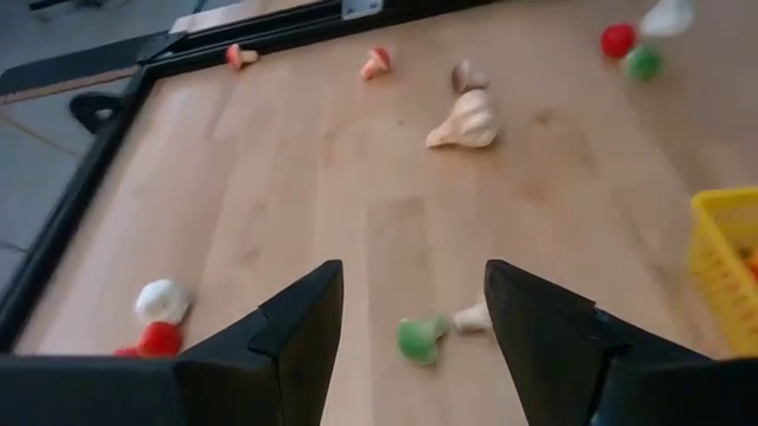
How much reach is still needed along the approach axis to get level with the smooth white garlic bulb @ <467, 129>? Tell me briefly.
22 centimetres more.

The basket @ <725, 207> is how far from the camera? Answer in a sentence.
It's roughly 21 centimetres from the lens.

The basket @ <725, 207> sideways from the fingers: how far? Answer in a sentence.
It's 18 centimetres right.

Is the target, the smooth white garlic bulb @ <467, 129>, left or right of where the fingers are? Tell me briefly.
Confirmed: right.

